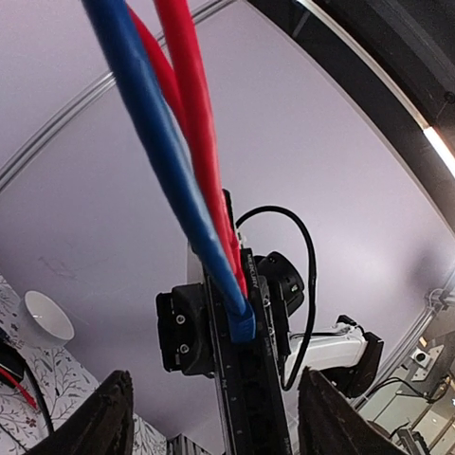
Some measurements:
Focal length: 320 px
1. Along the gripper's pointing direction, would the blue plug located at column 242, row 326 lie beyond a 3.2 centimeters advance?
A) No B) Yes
A
